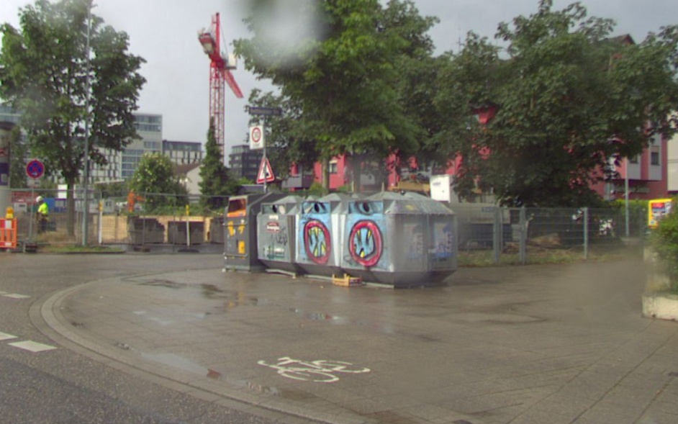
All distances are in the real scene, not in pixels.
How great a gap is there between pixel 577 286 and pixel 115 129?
1711 centimetres

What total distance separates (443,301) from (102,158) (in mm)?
18266

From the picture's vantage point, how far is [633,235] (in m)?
22.5

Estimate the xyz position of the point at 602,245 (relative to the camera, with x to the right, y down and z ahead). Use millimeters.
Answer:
(8134, 976, 24406)

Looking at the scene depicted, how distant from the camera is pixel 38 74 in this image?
22411 mm

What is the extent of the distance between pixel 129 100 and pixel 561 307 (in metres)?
19.4

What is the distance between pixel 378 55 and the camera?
1822 cm

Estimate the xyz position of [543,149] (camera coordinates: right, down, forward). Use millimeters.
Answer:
(6023, -1859, 22875)

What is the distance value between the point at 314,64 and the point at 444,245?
5.94 metres

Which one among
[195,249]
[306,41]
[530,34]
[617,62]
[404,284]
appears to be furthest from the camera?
[195,249]

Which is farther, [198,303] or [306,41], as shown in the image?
[306,41]

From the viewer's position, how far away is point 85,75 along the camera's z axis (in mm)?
25125

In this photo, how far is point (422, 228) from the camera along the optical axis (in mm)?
12585

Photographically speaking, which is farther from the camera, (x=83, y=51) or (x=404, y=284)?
(x=83, y=51)

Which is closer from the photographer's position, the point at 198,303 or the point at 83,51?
the point at 198,303

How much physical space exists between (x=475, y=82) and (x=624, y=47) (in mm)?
5280

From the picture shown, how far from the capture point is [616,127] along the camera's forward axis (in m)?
22.8

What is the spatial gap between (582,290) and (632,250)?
1310 centimetres

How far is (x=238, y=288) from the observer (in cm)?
1263

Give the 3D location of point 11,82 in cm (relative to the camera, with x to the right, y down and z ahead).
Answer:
(-1073, -413, 2211)

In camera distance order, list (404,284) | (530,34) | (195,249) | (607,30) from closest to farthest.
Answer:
(404,284) < (530,34) < (607,30) < (195,249)

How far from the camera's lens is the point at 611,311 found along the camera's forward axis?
9922mm

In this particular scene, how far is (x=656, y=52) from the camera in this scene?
20302mm
